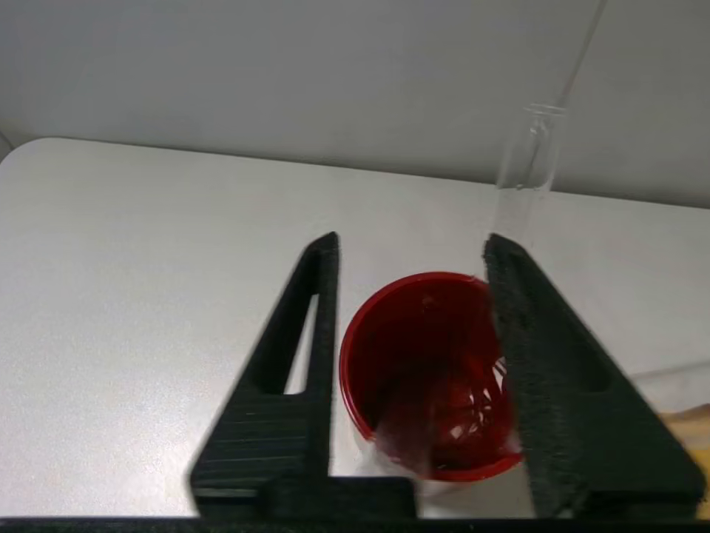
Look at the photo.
- What is the Euclidean distance between the dark red cup near (421, 369) and the point at (701, 69), in inches? Just the number.
= 8.7
- How far away does the dark red cup near (421, 369) sit from the point where this was shot, in inches? Just the number.
= 9.5
- Which is nearer in depth, the point at (206, 233) or the point at (564, 92)?
= point at (564, 92)
- Estimate depth: the point at (701, 69). Report lengths in inches. Just the number.
= 9.8
- Guess how far the point at (109, 61) is from the lens. Report lengths in inches. Just the number.
= 12.3
- closer to camera: the point at (669, 193) or the point at (382, 403)?
= point at (382, 403)
